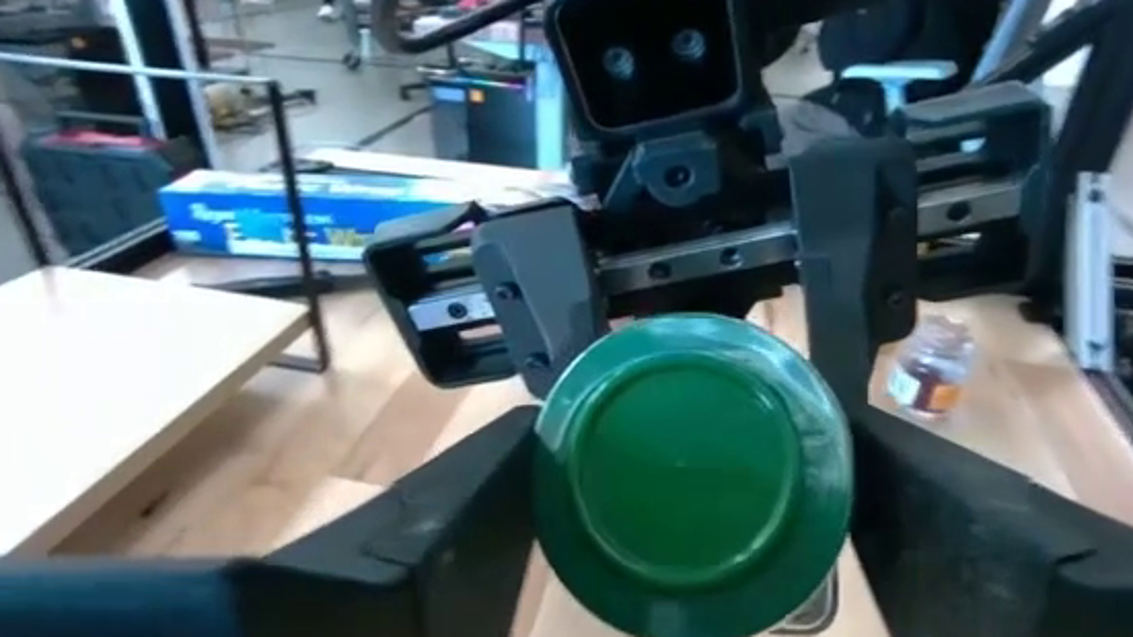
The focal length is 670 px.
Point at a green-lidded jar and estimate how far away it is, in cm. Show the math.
Position in the image: (696, 463)
Edge pixels: (535, 480), (852, 480)
Size in pixels = 852 - 535 = 317 px
Actual size ≈ 4.2 cm
Depth = focal length × actual size / size in pixels = 670 × 4.2 / 317 = 8.9 cm
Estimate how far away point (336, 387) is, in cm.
41.5
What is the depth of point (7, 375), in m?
0.336
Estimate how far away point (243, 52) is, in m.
3.936
